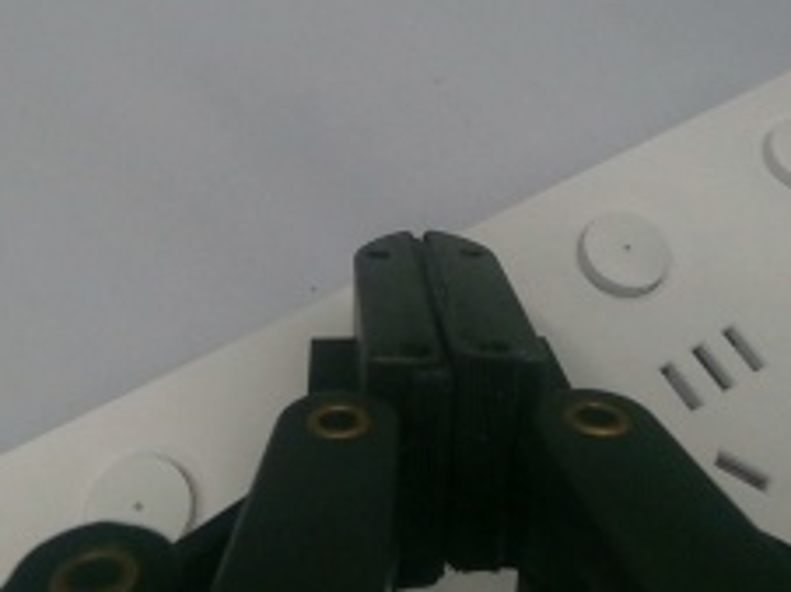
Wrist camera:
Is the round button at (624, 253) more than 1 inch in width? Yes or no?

No

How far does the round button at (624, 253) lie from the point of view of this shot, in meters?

Roughly 0.12 meters from the viewpoint.

